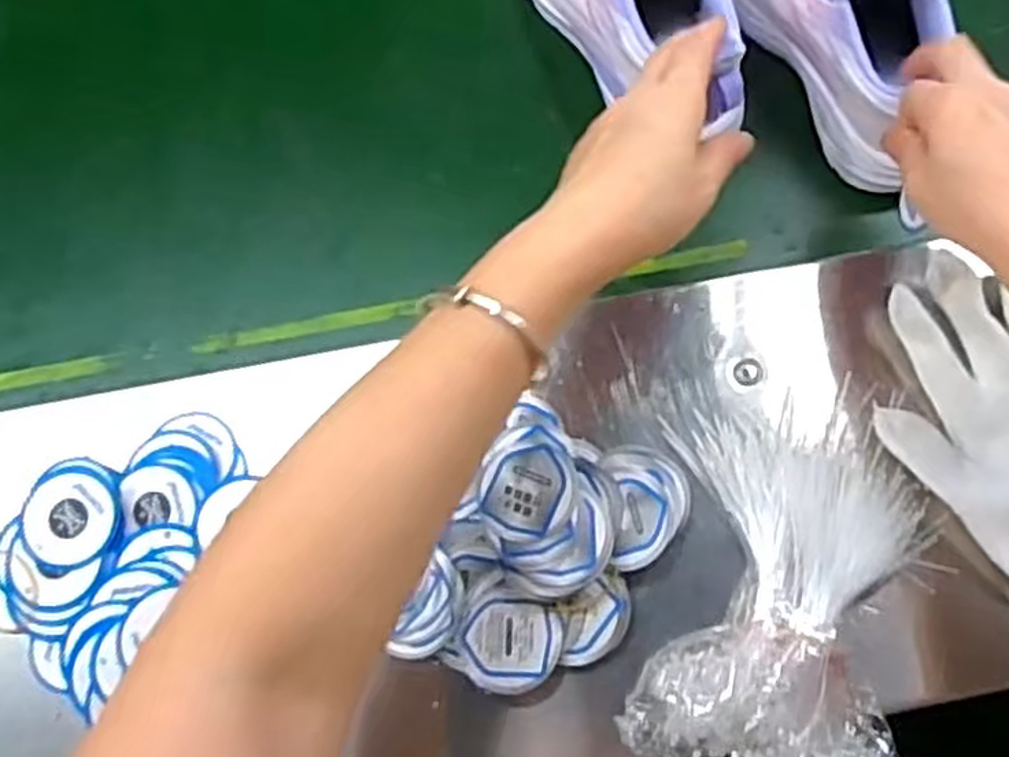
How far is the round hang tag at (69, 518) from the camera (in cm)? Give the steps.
Edge pixels: (66, 461), (66, 572)
True size: about 5.6 cm
Size in pixels = 572 - 461 = 111 px
Focal length: about 930 px
Depth = focal length * true size / size in pixels = 930 * 5.6 / 111 = 46.9 cm
